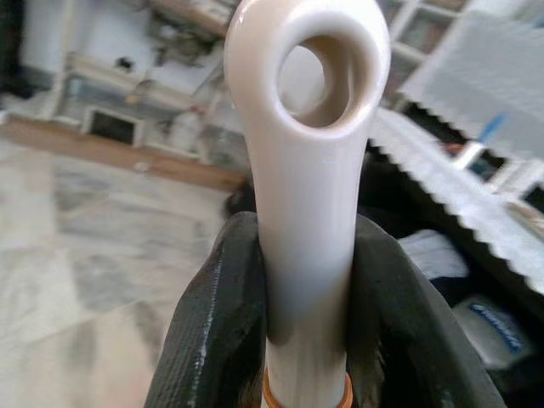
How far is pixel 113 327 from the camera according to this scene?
95.2 cm

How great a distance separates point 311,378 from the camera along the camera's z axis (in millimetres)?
85

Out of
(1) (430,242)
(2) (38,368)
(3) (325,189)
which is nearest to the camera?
(3) (325,189)

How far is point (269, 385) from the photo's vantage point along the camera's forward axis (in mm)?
92

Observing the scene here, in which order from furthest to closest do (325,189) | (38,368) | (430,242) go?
(430,242), (38,368), (325,189)

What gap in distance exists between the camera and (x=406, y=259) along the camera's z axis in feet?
0.229

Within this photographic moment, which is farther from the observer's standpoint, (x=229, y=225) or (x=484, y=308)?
(x=484, y=308)

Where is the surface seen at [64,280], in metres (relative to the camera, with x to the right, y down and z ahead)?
(-0.609, 0.219, 0.985)

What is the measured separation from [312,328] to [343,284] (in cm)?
1.3

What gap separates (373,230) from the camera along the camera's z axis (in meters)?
0.077

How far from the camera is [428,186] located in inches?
44.91

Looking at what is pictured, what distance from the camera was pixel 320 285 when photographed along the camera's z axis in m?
0.072

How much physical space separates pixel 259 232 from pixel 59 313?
1058mm

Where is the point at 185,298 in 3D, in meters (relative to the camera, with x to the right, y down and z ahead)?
(-0.017, 0.018, 0.065)

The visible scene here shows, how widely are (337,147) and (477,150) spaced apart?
1273 millimetres

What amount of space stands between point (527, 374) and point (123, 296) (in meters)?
1.124

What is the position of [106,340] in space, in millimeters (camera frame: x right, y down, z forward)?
(-455, 366, 920)

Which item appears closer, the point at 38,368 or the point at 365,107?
the point at 365,107

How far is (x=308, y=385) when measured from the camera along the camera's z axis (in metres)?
0.086

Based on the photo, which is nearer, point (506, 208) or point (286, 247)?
point (286, 247)

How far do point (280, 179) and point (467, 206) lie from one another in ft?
3.667

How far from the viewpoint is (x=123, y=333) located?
37.49 inches

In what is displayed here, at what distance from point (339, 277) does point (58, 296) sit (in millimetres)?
1094
